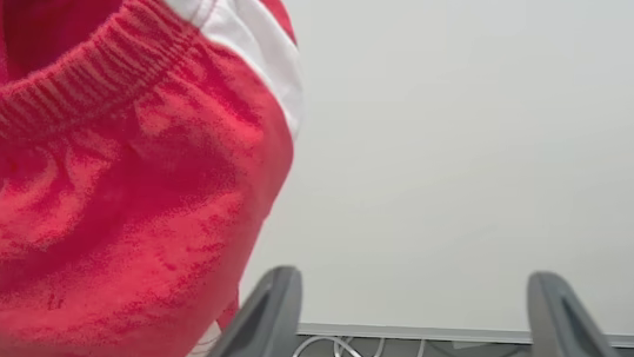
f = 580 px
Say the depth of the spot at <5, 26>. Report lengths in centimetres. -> About 16.4 centimetres.
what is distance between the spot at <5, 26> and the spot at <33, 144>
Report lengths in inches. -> roughly 1.7 inches
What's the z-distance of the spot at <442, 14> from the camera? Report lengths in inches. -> Roughly 24.4 inches.
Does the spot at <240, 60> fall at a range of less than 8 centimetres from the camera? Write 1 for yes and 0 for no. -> 0
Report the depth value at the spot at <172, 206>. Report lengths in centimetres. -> 14.6 centimetres.
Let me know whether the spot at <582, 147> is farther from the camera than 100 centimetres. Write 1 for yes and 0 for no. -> 0
